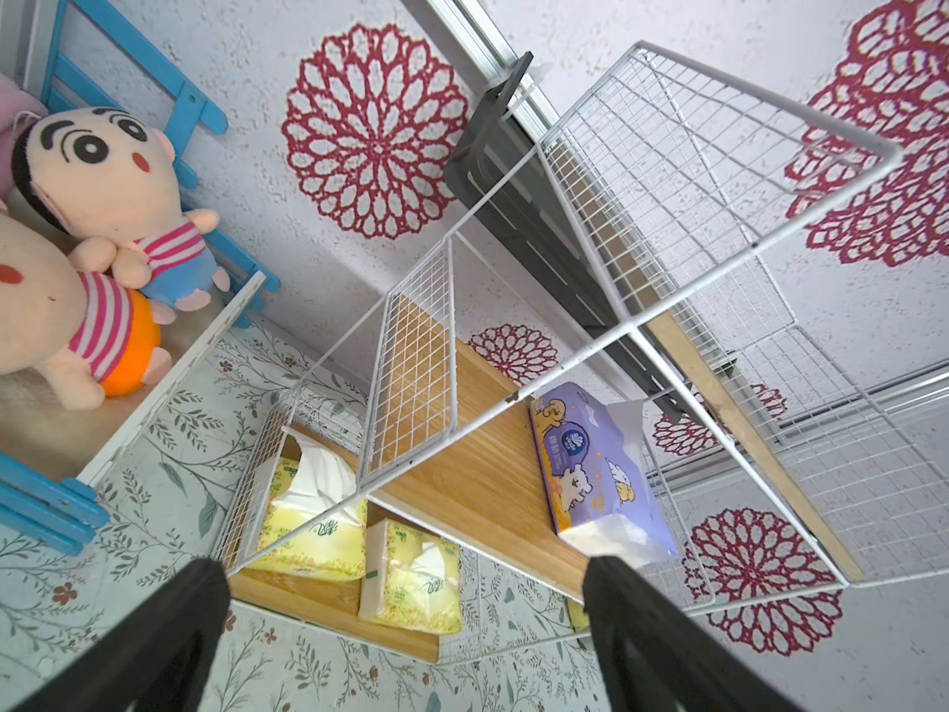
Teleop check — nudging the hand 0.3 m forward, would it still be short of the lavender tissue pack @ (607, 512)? Nope.
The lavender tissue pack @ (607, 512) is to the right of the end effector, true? Yep.
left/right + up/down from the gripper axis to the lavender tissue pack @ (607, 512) 0.149 m to the right / 0.155 m down.
